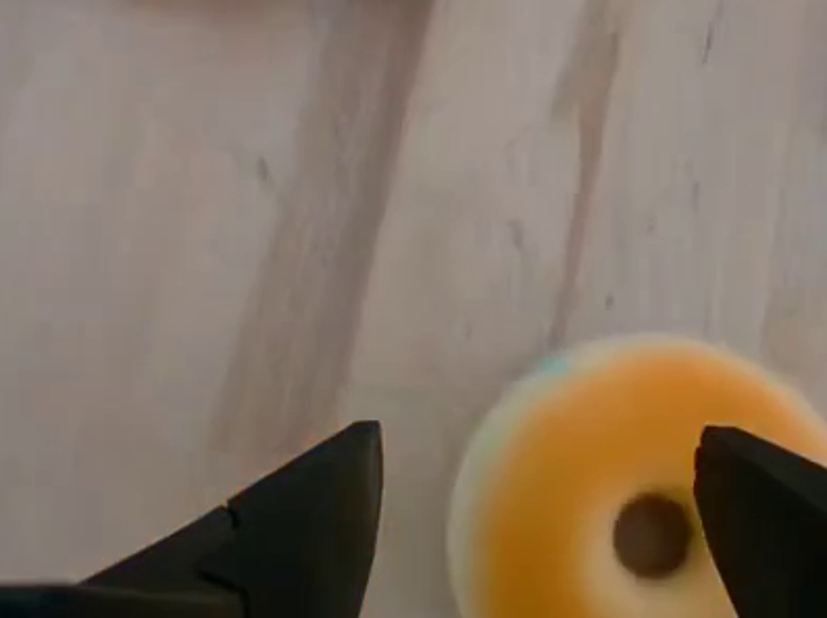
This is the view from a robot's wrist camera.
Figure out if the end effector must move up or down in its own image frame to point at the donut at (590, 598).
1. up
2. down
=> 2
How much does the wrist need to advance for the fingertips to be even with the donut at (590, 598)? [centimetres]
=> 1.0cm
Is the donut at (590, 598) right of the gripper or left of it?
1. left
2. right
=> 2
